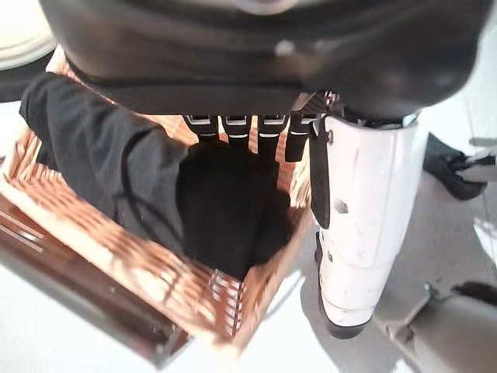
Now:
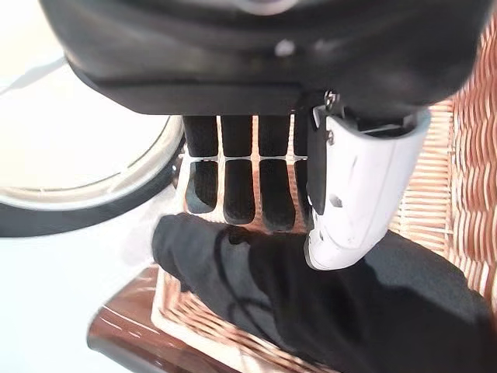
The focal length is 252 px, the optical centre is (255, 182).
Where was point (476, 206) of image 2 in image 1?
hidden
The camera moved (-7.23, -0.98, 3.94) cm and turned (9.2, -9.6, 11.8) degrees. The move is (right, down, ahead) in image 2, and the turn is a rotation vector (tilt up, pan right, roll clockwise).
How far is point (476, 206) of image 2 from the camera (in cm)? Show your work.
Match in image 1: hidden, so can't triangulate
Depth ~ 21.9 cm
